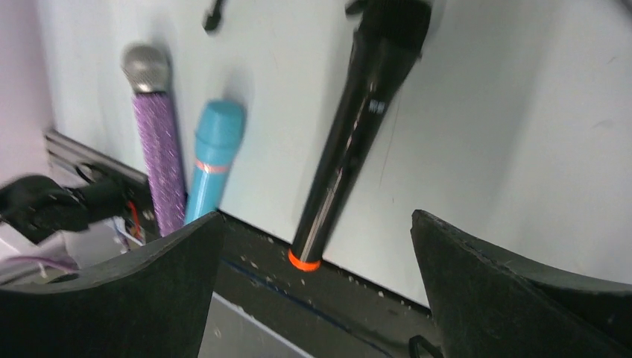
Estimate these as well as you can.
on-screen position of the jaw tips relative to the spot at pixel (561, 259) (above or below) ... above
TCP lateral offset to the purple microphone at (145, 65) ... left 19.6 cm
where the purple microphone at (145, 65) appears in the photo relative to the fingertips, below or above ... above
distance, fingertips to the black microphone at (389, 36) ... 12.9 cm
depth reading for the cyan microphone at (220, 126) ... 31.4 cm
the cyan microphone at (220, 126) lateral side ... left
